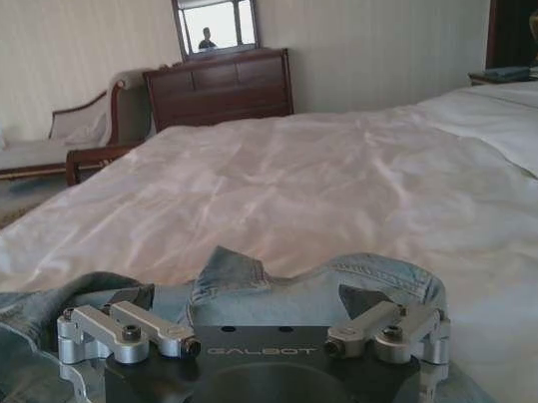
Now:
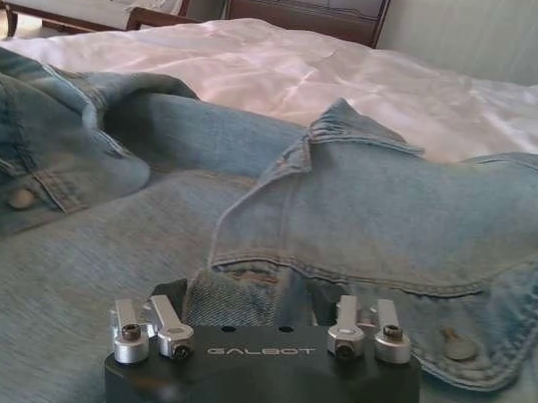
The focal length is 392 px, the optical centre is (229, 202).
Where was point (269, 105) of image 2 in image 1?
[188, 235]
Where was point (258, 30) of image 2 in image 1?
[176, 142]
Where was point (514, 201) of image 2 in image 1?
[340, 304]
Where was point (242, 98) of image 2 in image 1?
[164, 238]
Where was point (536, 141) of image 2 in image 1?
[407, 183]
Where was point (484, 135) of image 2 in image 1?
[366, 193]
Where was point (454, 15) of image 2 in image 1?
[347, 50]
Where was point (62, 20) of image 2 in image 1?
[10, 172]
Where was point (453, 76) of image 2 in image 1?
[351, 120]
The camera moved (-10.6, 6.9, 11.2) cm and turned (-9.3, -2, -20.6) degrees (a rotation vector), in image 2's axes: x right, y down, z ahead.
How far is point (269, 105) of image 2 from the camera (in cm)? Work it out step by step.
In image 1: (188, 235)
Lens distortion: small
Corrected for the turn = (188, 235) rotated by (9.3, 2, 20.6) degrees = (204, 158)
Disparity in x = 204 − 269 = -65 px
Pixels from centre = 204 − 229 = -25 px
Depth = (focal length × move right − pixels from centre × move ahead) / disparity = (392 × (-10.6) − (-25) × 11.2) / (-65) = (-4155.2 − (-280)) / (-65) = -3875.2 / (-65) = 59.6 cm
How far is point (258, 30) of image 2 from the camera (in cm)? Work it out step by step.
In image 1: (176, 142)
Lens distortion: small
Corrected for the turn = (176, 142) rotated by (9.3, 2, 20.6) degrees = (225, 63)
Disparity in x = 225 − 258 = -33 px
Pixels from centre = 225 − 229 = -4 px
Depth = (focal length × move right − pixels from centre × move ahead) / disparity = (392 × (-10.6) − (-4) × 11.2) / (-33) = (-4155.2 − (-44.8)) / (-33) = -4110.4 / (-33) = 124.6 cm
